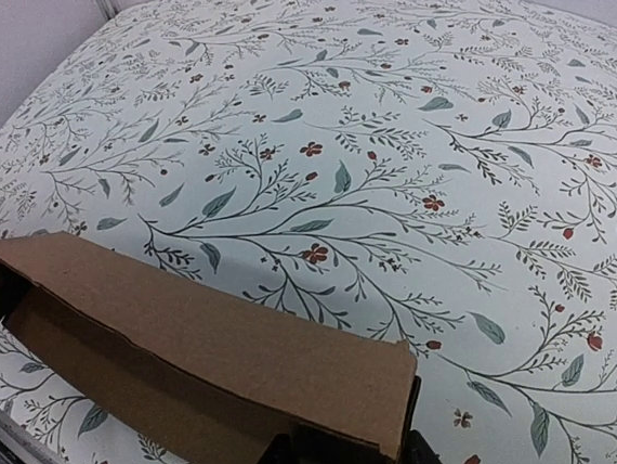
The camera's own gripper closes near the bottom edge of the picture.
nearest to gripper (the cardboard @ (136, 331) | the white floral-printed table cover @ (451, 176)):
cardboard
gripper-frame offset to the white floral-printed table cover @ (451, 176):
right: 3.2 inches; up: 1.3 inches; forward: 7.8 inches
